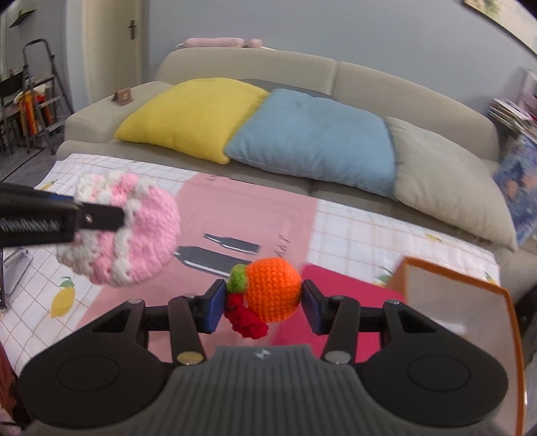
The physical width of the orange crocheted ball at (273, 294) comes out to 28 millimetres.
